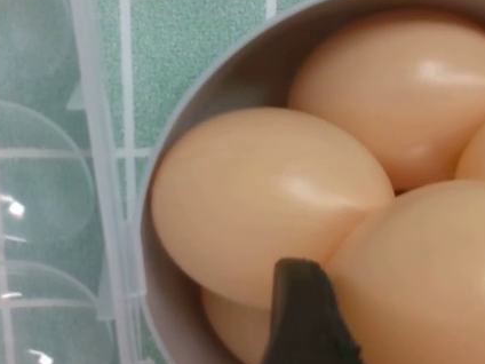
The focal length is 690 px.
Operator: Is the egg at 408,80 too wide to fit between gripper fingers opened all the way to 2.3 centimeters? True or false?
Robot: true
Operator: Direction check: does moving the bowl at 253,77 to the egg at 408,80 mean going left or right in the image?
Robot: right
